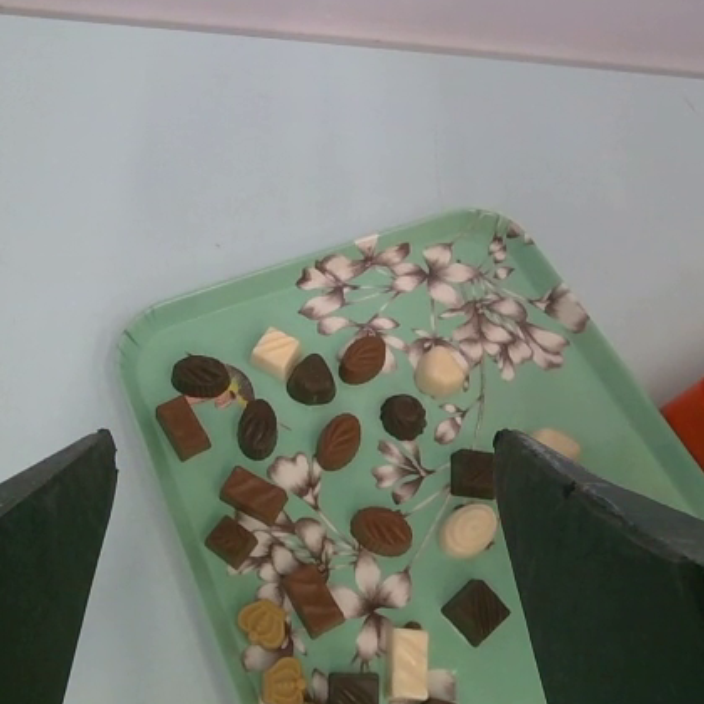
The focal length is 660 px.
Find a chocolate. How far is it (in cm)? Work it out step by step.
Location: (475, 610)
Edge pixels: (457, 593), (493, 629)
Apparent span = √((493 − 457)² + (629 − 593)²) = 51 px
Real span ≈ 2.6 cm
Distance from the camera = focal length × real span / apparent span = 660 × 2.6 / 51 = 33.6 cm
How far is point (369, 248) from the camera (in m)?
0.468
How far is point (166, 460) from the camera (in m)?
0.388
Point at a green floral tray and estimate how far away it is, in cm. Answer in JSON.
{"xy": [460, 280], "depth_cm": 47.1}
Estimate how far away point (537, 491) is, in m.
0.120
